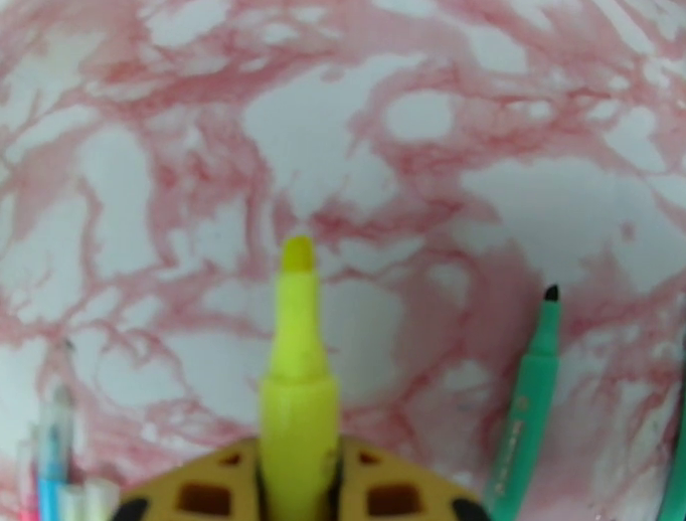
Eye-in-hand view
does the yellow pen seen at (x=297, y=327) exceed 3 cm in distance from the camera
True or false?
True.
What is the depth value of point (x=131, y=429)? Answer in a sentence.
As far as I can tell, point (x=131, y=429) is 14.4 cm from the camera.
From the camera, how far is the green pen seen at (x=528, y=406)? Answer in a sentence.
Relative to the camera, the green pen seen at (x=528, y=406) sits at a depth of 12.6 cm.
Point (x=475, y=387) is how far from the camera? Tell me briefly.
Point (x=475, y=387) has a depth from the camera of 14.0 cm.
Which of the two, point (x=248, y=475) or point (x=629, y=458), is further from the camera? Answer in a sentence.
Checking point (x=248, y=475) against point (x=629, y=458), the farther from the camera turns out to be point (x=629, y=458).
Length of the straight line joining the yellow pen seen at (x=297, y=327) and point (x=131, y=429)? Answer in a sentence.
The vector from the yellow pen seen at (x=297, y=327) to point (x=131, y=429) has a length of 11.9 cm.
